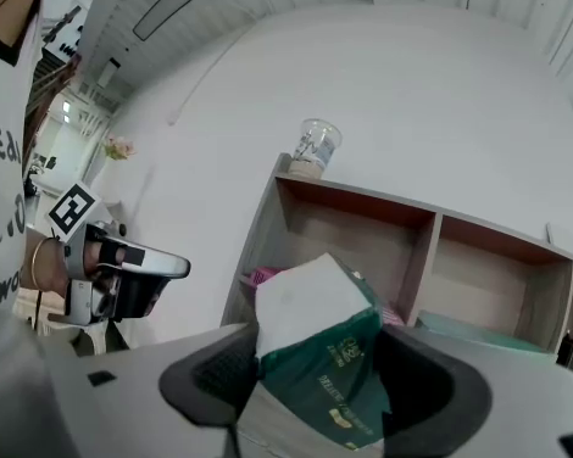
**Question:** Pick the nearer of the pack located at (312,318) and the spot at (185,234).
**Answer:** pack located at (312,318)

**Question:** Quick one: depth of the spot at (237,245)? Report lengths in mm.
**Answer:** 545

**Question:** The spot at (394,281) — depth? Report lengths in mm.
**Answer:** 338

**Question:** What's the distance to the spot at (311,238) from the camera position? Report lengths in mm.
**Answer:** 443

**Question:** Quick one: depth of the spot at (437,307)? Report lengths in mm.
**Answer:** 285

